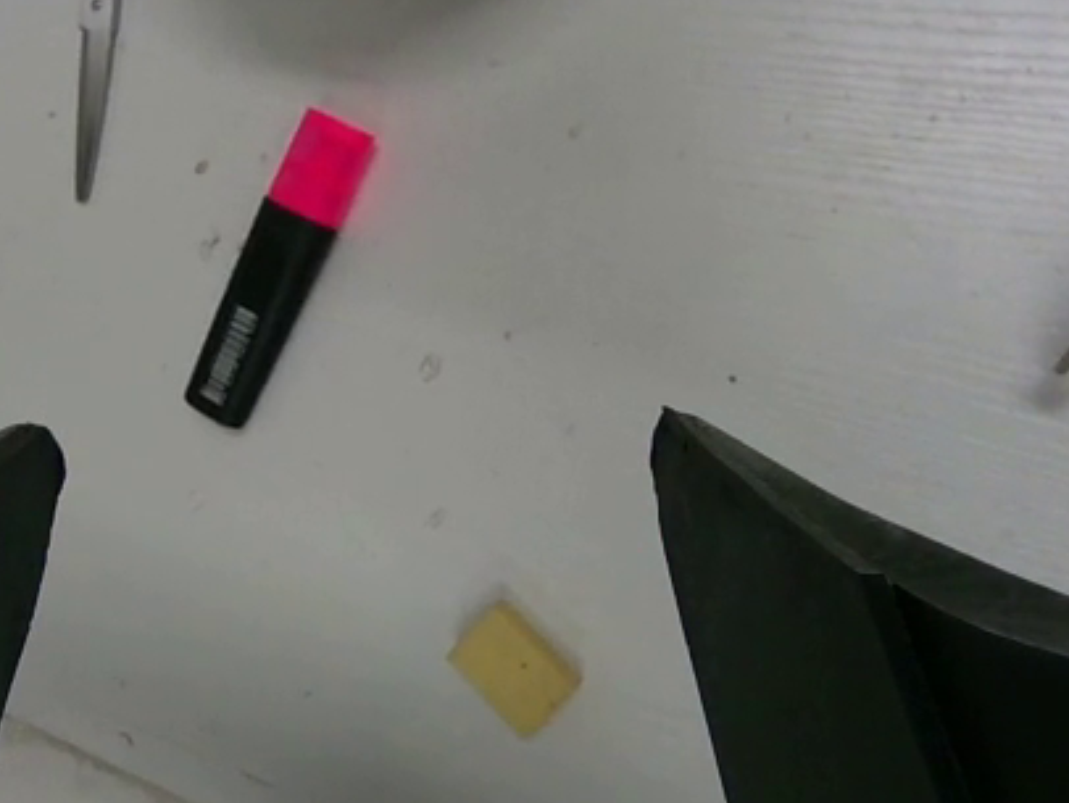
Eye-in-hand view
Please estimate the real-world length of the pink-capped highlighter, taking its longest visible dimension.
about 10.4cm
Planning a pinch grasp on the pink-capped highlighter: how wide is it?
about 2.5cm
